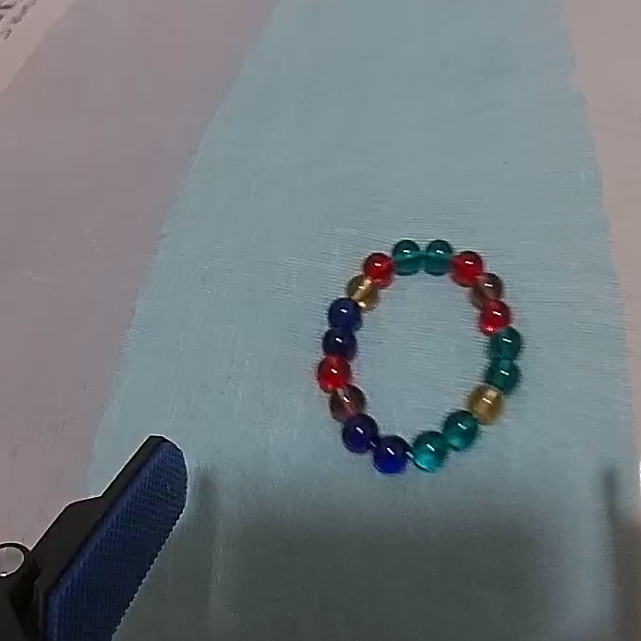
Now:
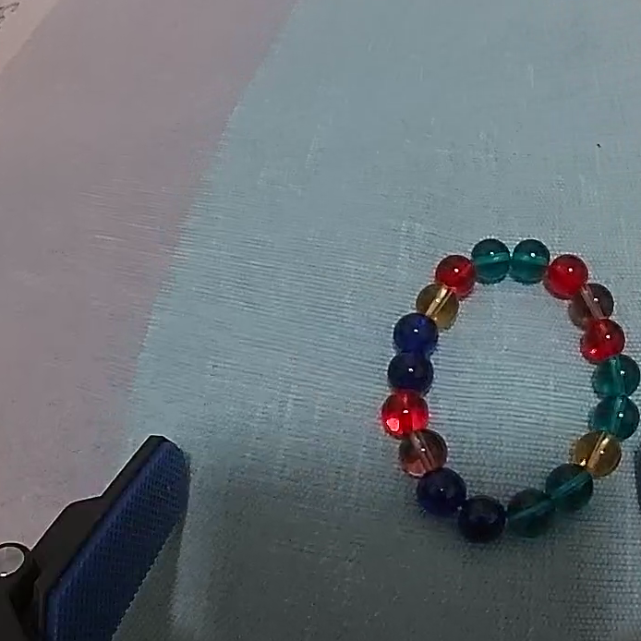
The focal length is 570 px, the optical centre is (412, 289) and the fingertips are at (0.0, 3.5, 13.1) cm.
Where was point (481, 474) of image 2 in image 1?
[391, 418]
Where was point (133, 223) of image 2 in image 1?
[118, 230]
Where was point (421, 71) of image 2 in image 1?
[359, 99]
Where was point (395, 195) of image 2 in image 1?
[331, 204]
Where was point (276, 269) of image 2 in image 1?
[234, 265]
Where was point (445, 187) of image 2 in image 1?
[373, 197]
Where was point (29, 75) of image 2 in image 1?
[24, 100]
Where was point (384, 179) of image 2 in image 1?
[324, 192]
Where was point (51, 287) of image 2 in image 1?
[49, 286]
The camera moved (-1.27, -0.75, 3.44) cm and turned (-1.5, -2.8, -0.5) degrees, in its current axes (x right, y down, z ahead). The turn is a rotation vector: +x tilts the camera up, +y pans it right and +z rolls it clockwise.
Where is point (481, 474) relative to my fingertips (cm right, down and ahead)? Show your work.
In image 1: (391, 418)
Lens distortion: small
Corrected for the turn = (391, 418) rotated by (1.5, 2.8, 0.5) degrees = (418, 402)
Disparity in y = 402 - 474 = -72 px
Pixels from centre = 402 - 289 = 113 px
Depth = (focal length * move down - pixels from centre * move ahead) / disparity = (570 * (-0.75) - 113 * 3.44) / (-72) = (-427.5 - 388.72) / (-72) = -816.22 / (-72) = 11.3 cm
Right of the camera = (x - centre x) * depth / focal length = (481 - 412) * 11.3 / 570 = 1.4 cm
Down from the camera = (y - centre y) * depth / focal length = (474 - 289) * 11.3 / 570 = 3.7 cm
Offset = (right, down, depth) - fingertips = (1.4, 3.7, 11.3) - (0.0, 3.5, 13.1) = (1.4, 0.2, -1.8) cm
Between the fingers? yes
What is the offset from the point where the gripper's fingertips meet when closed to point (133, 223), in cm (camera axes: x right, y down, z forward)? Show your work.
In image 1: (118, 230)
Lens distortion: too large to triangulate
Estimated depth: about 15.1 cm
Right of the camera: about -8.1 cm
Down from the camera: about -1.9 cm
Offset = (right, down, depth) - fingertips = (-8.1, -1.9, 15.1) - (0.0, 3.5, 13.1) = (-8.1, -5.4, 2.0) cm
Between the fingers? no
